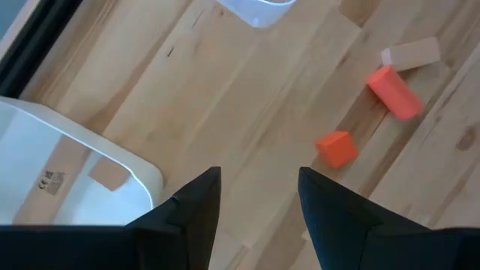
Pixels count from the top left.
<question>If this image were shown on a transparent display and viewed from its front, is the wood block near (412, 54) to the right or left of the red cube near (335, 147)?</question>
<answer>right</answer>
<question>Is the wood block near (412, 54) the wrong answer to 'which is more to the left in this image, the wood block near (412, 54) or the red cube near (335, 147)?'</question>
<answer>yes</answer>
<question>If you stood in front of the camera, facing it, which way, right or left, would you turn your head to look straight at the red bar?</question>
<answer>left</answer>
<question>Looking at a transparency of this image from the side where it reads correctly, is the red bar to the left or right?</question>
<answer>right</answer>
